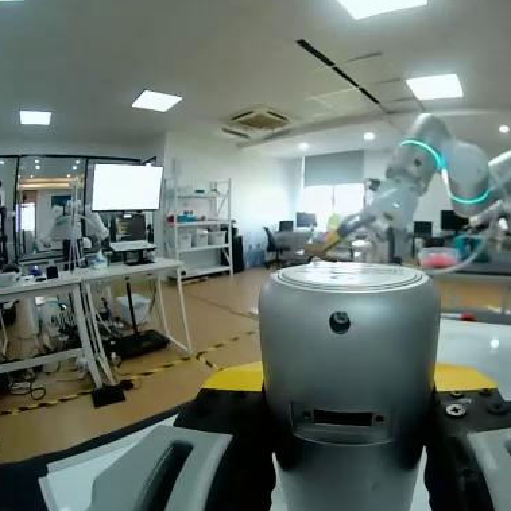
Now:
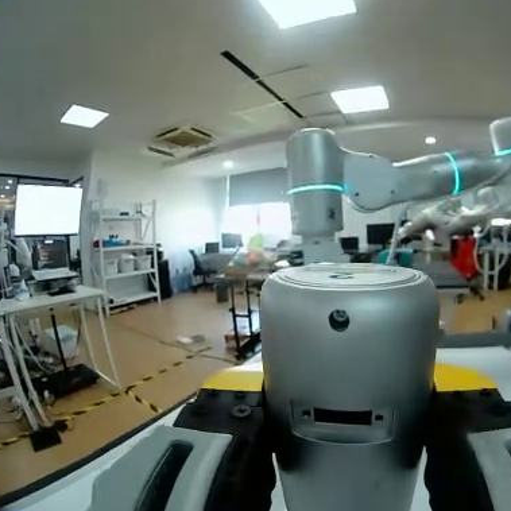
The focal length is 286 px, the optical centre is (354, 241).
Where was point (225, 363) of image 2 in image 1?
hidden
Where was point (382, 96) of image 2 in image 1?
[456, 84]
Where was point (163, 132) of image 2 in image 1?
[238, 115]
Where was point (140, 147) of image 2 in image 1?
[215, 129]
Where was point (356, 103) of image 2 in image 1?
[431, 90]
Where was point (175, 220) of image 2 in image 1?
[251, 198]
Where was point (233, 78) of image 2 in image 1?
[309, 65]
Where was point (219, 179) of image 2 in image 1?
[294, 160]
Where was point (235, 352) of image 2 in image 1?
hidden
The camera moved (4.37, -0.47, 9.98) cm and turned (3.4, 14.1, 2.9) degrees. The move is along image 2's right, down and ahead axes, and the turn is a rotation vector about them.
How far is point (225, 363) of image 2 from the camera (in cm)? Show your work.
Match in image 1: hidden, so can't triangulate
Estimated depth ≈ 209.4 cm
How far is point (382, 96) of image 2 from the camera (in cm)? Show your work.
Match in image 1: (456, 84)
Lens distortion: too large to triangulate
Estimated depth ≈ 302.3 cm
